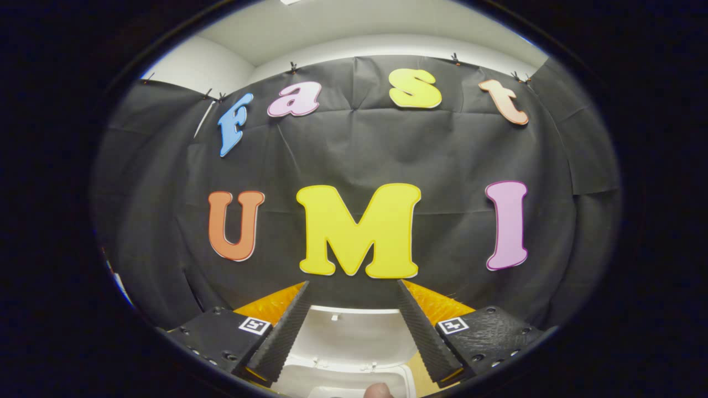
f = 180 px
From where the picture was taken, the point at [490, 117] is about 399 millimeters away.
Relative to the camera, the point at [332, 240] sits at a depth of 482 millimeters.
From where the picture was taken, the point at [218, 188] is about 571 millimeters away.
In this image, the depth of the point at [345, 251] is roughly 474 millimeters.
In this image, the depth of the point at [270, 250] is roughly 511 millimeters.
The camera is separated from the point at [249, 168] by 556 millimeters.
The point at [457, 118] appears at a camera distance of 447 millimeters.
